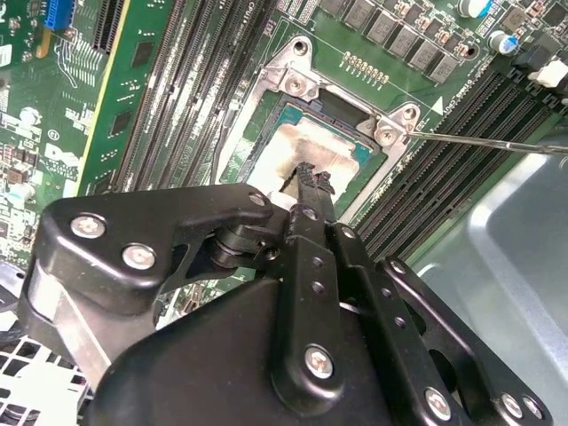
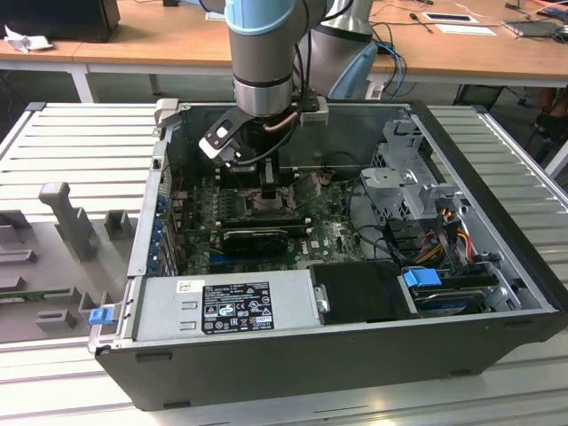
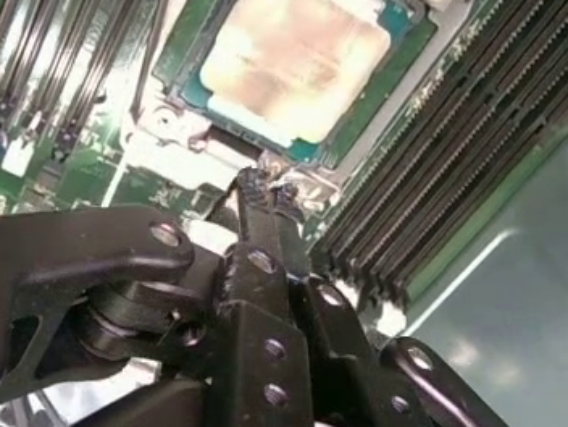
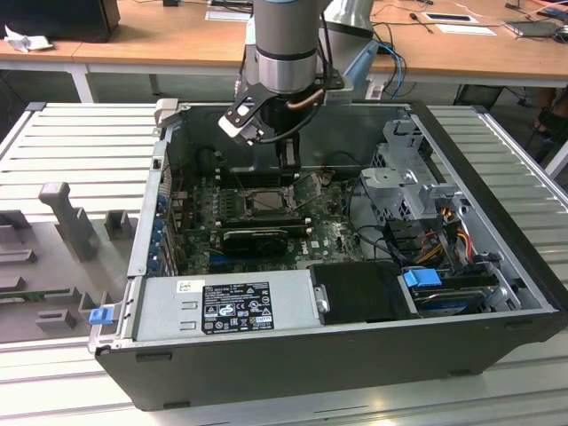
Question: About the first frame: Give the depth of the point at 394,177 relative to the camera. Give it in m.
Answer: About 0.174 m

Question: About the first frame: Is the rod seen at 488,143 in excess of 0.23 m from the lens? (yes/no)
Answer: No

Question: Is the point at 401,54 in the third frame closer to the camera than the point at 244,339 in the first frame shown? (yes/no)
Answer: No

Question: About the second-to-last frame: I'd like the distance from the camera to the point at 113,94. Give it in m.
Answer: About 0.190 m

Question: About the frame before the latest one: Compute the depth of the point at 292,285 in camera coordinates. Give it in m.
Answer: About 0.132 m

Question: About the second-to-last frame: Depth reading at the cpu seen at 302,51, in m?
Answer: About 0.182 m

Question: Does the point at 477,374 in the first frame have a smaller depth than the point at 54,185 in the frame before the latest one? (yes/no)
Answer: Yes

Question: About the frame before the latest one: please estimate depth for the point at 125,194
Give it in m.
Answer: About 0.209 m

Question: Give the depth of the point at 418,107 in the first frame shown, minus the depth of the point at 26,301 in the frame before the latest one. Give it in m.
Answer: 0.070 m

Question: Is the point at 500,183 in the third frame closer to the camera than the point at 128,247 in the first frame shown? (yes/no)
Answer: No

